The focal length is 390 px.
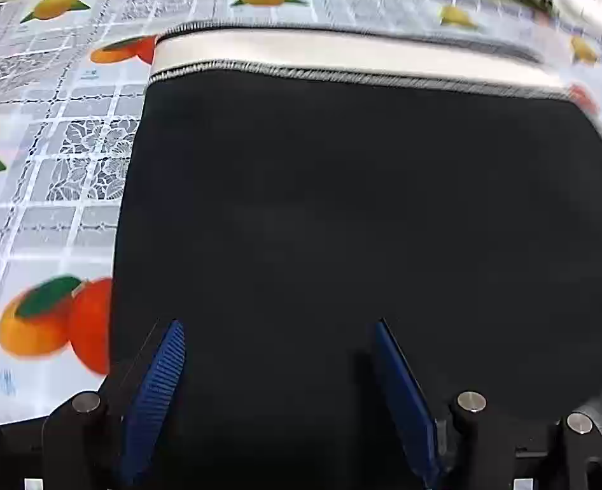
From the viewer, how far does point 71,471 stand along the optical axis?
0.053m

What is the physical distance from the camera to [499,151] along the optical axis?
8.10 inches

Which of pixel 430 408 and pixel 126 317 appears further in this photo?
pixel 126 317

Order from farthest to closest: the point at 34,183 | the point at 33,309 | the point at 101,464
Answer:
the point at 34,183, the point at 33,309, the point at 101,464

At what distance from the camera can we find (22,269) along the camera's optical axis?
0.576ft

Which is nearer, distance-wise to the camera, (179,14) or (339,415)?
(339,415)

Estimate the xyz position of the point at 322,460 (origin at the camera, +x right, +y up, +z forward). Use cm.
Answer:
(0.9, -7.6, 12.3)

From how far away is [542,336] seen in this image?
0.150m

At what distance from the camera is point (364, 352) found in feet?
0.471

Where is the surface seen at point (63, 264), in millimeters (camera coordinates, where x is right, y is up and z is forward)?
(-126, -12, 182)

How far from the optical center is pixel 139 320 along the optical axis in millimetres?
148

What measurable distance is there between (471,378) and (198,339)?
10.8 centimetres

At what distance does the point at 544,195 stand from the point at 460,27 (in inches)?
12.59

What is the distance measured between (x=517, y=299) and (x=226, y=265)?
13.2cm

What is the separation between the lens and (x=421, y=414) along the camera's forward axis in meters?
0.078

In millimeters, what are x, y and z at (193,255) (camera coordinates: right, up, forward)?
(-46, -5, 162)

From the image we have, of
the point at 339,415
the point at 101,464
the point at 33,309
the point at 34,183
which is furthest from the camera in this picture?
the point at 34,183

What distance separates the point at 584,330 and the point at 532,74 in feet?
0.667

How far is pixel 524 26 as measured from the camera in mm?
446

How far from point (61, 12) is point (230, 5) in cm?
19.5

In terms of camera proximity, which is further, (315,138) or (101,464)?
(315,138)

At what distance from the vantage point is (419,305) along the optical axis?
156 mm

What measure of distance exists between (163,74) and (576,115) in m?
0.300
